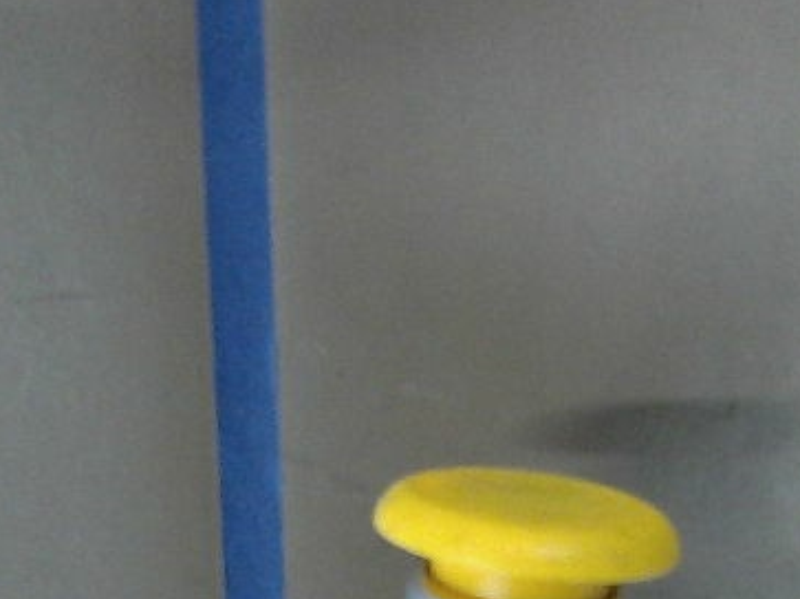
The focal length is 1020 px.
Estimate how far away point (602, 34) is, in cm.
15.9
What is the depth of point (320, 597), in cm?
17.1
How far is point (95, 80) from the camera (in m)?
0.15
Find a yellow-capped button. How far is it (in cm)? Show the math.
Location: (530, 542)
Edges: (376, 523), (678, 561)
Size in the image = sqrt((678 - 376)^2 + (561 - 523)^2) = 304 px
True size ≈ 4.3 cm
Distance from the camera = focal length * true size / size in the image = 1020 * 4.3 / 304 = 14.4 cm
